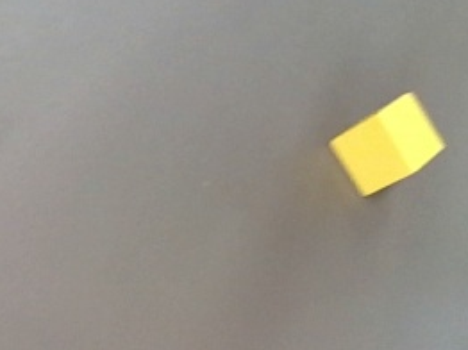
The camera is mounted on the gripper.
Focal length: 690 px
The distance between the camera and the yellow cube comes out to 0.479 m.
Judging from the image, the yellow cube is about 0.069 m long.
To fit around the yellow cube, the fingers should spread 0.049 m.
